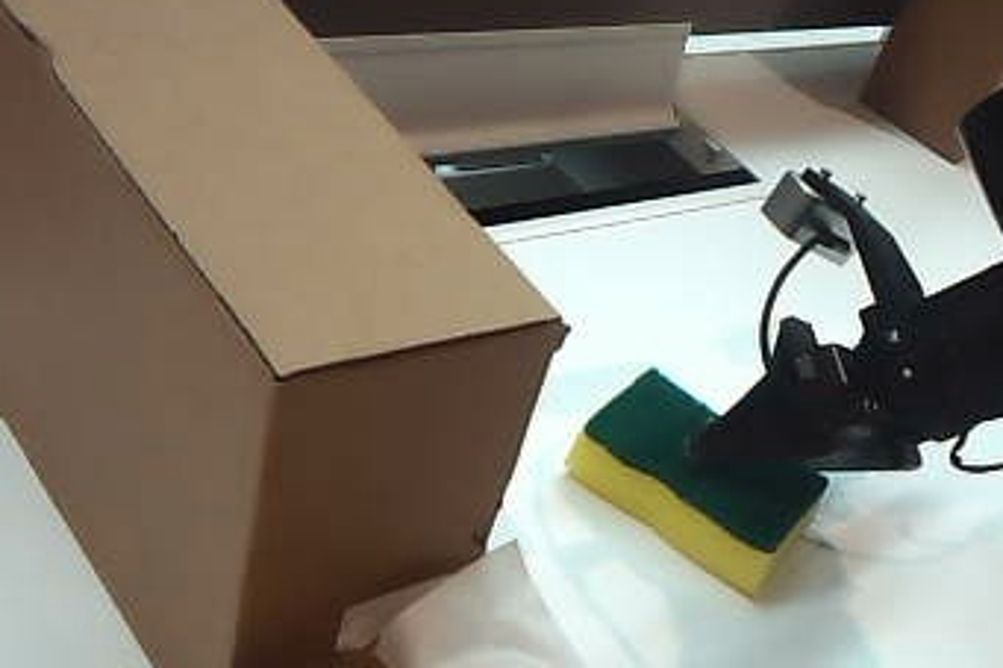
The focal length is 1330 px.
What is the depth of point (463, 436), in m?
0.389
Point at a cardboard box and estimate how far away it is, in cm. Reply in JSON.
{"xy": [254, 348], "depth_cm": 32.9}
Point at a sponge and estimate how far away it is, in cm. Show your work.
Position in the image: (733, 519)
Opposite edges: (595, 415), (791, 541)
Span in pixels = √((791 - 595)² + (541 - 415)²) = 233 px
Real span ≈ 10.3 cm
Depth = focal length · real span / span in pixels = 1330 · 10.3 / 233 = 58.8 cm
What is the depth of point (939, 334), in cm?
55.0
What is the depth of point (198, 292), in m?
0.345
